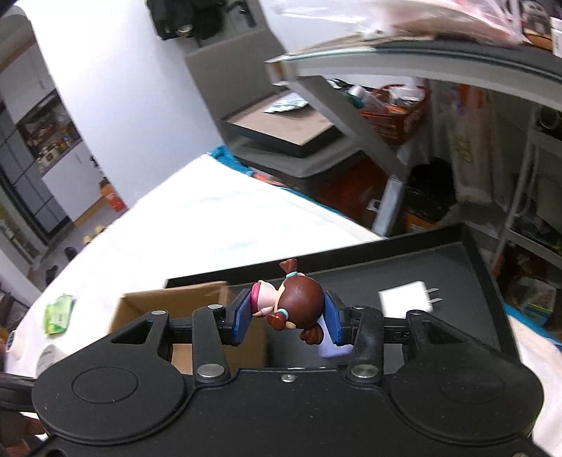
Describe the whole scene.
A black gripper with blue-padded fingers holds a small doll-like toy with brown hair above a black tray on a white surface. An open brown cardboard box stands beside the tray, and a white object lies in the tray. The cluttered room behind has a chair, shelves and a basket, and the view is tilted.
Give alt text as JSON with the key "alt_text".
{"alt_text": "Black gripper with blue finger pads holding a small brown-haired toy above a black tray, beside an open cardboard box"}
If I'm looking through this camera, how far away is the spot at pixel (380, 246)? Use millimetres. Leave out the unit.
284
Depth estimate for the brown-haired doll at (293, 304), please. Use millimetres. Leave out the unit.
116
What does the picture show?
A gripper with blue pads holds a small brown-haired toy figure over a black tray next to a cardboard box in a cluttered room.
